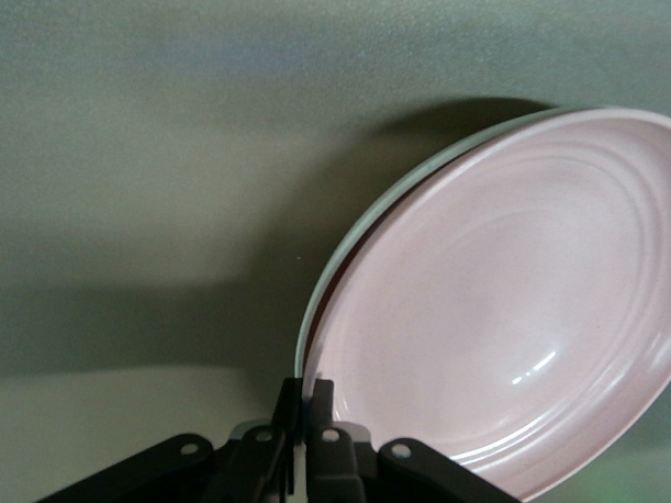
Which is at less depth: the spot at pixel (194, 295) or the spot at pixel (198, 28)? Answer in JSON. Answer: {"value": "spot at pixel (198, 28)"}
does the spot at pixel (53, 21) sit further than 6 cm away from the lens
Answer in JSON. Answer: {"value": true}
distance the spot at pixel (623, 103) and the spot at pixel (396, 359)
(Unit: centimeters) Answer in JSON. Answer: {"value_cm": 13.5}
